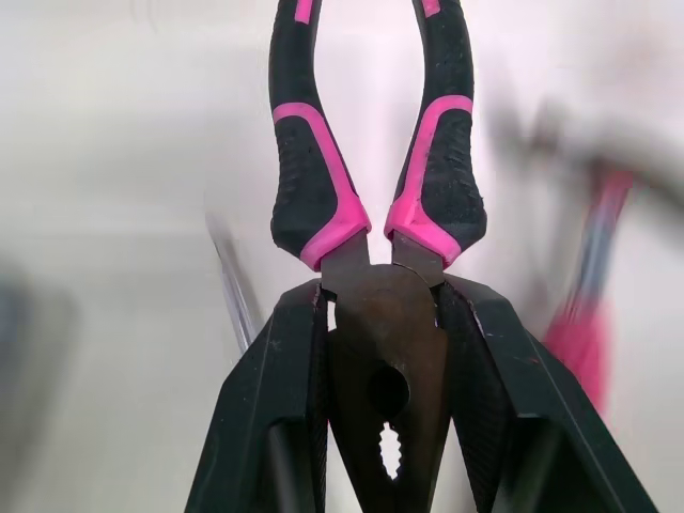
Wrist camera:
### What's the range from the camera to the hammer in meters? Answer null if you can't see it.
Approx. 0.152 m.

